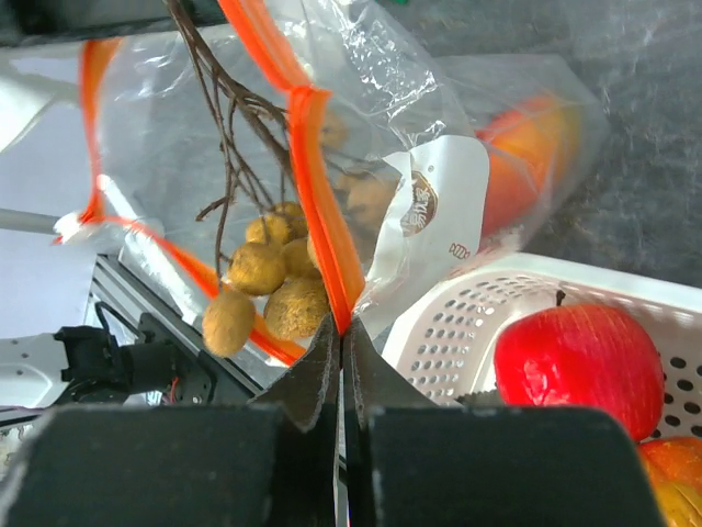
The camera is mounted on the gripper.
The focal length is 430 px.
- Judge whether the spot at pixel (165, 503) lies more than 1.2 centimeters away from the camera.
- yes
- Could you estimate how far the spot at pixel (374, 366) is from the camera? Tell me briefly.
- Looks like 9.6 centimeters.
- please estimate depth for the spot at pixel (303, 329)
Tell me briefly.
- About 15.8 centimeters from the camera.
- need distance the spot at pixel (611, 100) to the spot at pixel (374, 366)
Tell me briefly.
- Estimated: 26.7 centimeters.
